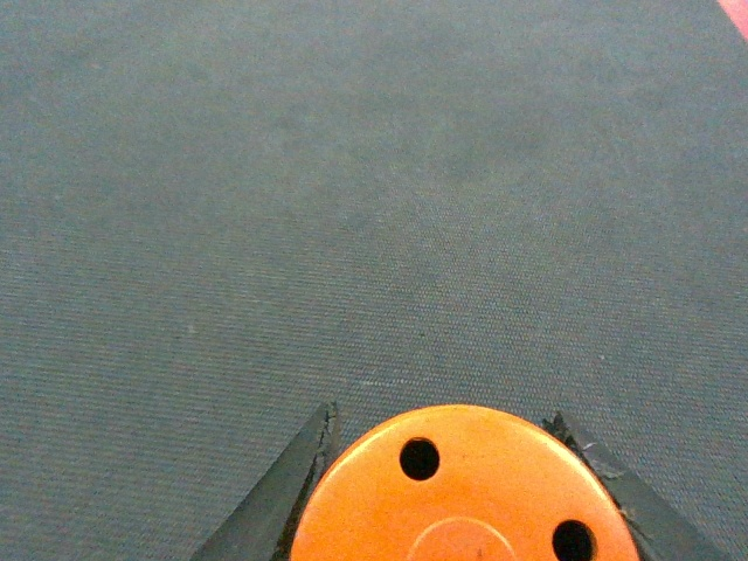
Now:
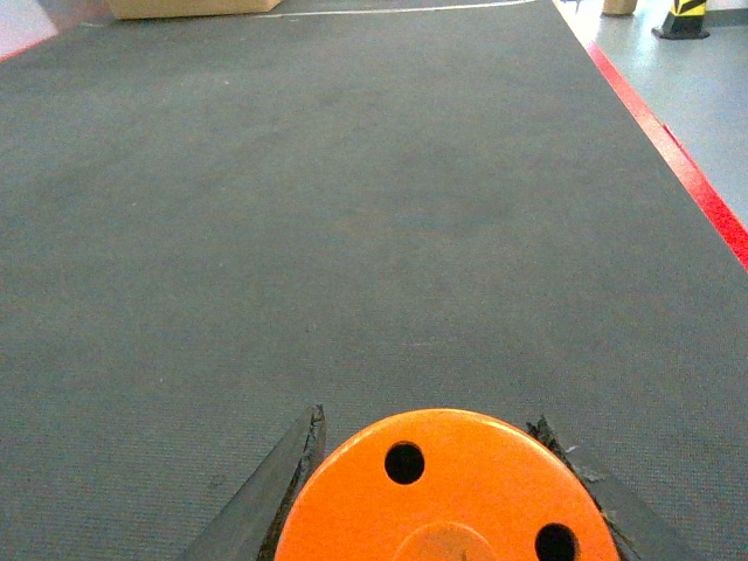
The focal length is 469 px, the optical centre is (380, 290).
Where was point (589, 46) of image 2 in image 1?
out of view
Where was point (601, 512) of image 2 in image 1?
on the gripper
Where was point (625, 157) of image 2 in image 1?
[715, 69]
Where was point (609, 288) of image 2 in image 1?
[706, 297]
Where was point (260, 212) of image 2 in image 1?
[142, 109]
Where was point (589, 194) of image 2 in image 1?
[663, 125]
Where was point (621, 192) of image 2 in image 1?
[712, 125]
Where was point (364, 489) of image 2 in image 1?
moved
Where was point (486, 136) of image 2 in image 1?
[508, 19]
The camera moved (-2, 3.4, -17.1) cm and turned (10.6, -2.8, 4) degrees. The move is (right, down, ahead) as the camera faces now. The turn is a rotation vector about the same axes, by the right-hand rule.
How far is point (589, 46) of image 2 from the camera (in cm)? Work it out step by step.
Same point in image 1: out of view, so can't triangulate
Estimated depth ≈ 82.1 cm
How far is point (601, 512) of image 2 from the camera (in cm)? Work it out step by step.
Same point in image 1: it moves with the camera, so can't triangulate
Estimated depth ≈ 6.5 cm
